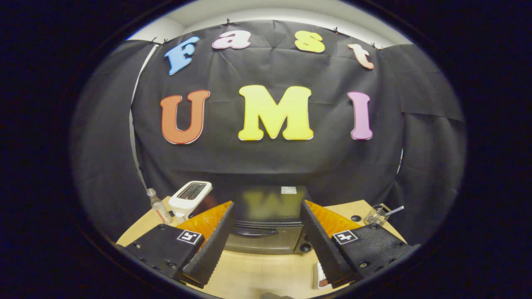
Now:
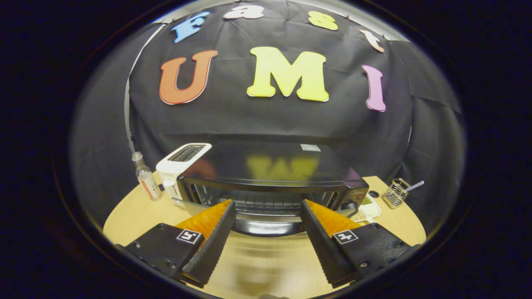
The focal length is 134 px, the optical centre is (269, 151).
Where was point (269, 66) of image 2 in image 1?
[257, 108]
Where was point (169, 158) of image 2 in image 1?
[178, 195]
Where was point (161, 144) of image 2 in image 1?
[167, 178]
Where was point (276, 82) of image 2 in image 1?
[263, 125]
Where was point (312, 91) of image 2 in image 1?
[297, 131]
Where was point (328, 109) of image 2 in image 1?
[313, 145]
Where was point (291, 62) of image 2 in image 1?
[277, 101]
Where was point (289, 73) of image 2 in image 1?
[275, 114]
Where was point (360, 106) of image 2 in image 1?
[345, 138]
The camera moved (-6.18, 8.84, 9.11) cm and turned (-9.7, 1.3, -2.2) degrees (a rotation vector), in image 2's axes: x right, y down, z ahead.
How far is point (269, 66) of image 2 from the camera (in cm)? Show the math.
Match in image 1: (257, 108)
Lens distortion: too large to triangulate
Estimated depth ≈ 46.3 cm
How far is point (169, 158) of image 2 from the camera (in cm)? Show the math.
Match in image 1: (178, 195)
Lens distortion: too large to triangulate
Estimated depth ≈ 31.4 cm
